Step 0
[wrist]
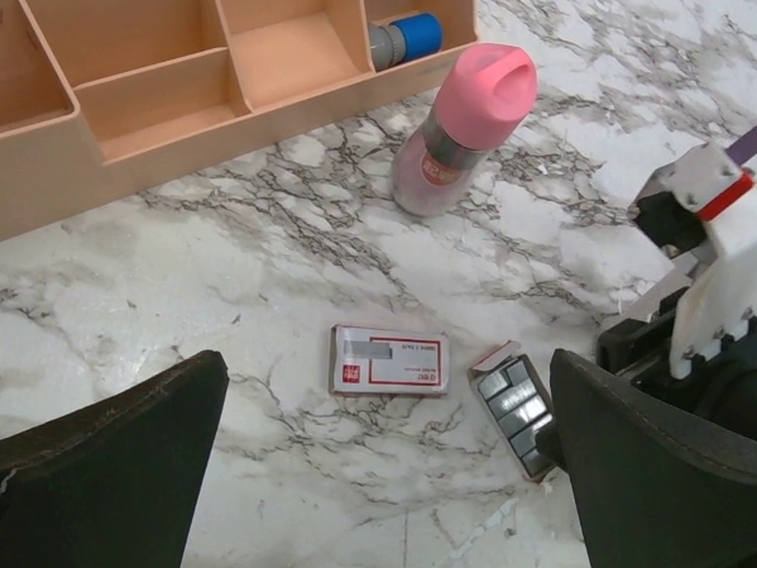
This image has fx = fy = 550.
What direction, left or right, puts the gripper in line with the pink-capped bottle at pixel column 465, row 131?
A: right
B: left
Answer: A: right
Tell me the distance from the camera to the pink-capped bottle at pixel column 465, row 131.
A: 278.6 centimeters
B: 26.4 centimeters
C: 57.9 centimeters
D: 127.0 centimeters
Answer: B: 26.4 centimeters
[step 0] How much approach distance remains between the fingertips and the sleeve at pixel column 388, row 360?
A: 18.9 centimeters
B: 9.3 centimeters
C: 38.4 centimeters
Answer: B: 9.3 centimeters
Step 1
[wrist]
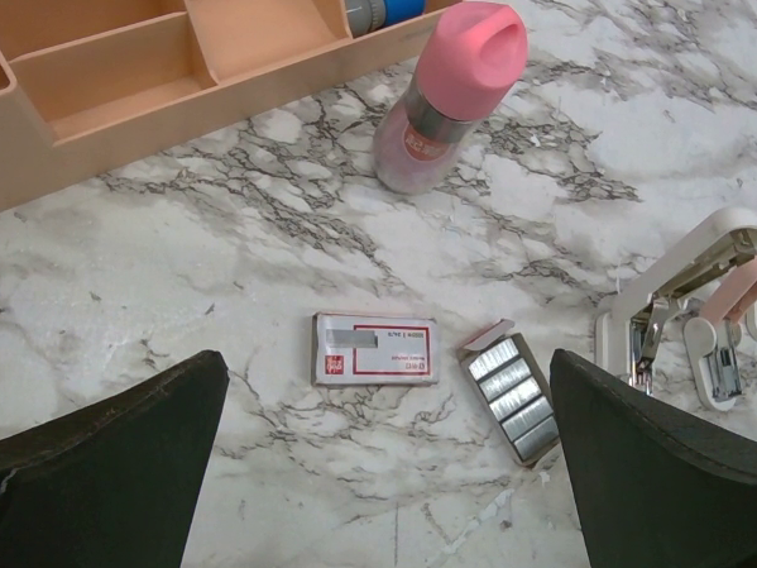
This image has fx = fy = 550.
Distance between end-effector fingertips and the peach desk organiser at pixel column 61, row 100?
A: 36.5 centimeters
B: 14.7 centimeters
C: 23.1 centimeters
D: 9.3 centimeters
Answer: C: 23.1 centimeters
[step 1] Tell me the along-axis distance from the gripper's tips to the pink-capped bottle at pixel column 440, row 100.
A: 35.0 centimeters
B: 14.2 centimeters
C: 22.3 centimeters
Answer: B: 14.2 centimeters
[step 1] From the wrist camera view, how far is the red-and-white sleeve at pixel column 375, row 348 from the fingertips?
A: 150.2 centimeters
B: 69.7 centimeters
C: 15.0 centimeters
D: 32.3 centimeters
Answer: C: 15.0 centimeters
